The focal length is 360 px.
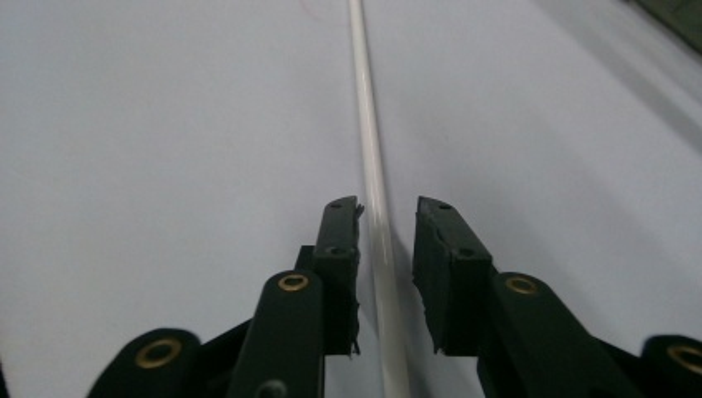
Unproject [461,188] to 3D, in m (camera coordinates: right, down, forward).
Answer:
(0.038, -0.004, 0.123)

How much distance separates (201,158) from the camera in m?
0.131

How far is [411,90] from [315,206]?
58 mm

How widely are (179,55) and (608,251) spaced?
0.174m

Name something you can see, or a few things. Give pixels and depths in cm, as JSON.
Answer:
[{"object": "chopstick", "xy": [370, 123], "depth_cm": 13.3}]

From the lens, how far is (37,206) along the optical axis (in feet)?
0.418

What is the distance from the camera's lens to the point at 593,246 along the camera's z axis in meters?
0.114

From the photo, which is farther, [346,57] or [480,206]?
[346,57]

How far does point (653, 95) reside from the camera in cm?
13.2

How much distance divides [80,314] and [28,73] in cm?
10.6

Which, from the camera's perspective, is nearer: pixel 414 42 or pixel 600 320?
pixel 600 320

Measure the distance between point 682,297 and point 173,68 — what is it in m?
0.194

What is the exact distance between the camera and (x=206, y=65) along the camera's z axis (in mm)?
146

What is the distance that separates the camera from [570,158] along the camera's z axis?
0.408 ft

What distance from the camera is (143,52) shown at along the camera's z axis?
0.150 m

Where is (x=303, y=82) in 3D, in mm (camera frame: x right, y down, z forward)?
(-18, -46, 141)

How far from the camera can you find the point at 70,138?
0.448ft
